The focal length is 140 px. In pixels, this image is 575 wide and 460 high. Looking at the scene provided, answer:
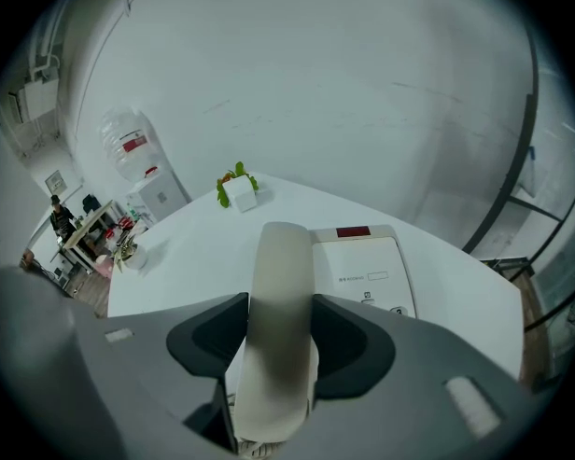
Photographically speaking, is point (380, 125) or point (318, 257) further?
point (380, 125)

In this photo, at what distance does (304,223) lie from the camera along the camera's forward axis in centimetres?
27.7

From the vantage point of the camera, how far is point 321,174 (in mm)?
584

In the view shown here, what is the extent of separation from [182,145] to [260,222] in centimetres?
75.8

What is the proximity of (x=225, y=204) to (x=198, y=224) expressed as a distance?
0.088 metres

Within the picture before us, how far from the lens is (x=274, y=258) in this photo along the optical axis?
4.18 inches

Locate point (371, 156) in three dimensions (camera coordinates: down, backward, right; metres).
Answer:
(-0.288, -0.473, 0.331)

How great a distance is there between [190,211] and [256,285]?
1.335 feet

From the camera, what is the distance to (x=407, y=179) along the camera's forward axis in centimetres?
48.6

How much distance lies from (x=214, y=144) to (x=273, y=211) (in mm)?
557

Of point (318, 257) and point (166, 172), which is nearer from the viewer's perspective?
point (318, 257)

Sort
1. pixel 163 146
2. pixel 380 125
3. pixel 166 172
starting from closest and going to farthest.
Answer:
pixel 380 125 → pixel 163 146 → pixel 166 172

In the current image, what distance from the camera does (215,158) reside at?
0.628 m

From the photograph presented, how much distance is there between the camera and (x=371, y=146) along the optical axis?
447 millimetres

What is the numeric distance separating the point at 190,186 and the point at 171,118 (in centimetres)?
43.9

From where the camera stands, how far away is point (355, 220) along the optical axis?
264 millimetres

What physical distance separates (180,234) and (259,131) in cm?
49.2

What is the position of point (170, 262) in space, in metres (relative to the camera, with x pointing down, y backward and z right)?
(0.070, -0.241, -0.246)

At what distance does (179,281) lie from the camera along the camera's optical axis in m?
0.208

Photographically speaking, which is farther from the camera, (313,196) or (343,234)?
(313,196)

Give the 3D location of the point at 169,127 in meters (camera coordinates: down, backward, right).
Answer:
(-0.569, -0.524, -0.649)

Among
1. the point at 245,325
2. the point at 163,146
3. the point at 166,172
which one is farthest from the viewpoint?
the point at 166,172

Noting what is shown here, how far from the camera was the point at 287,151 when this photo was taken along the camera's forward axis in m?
0.544
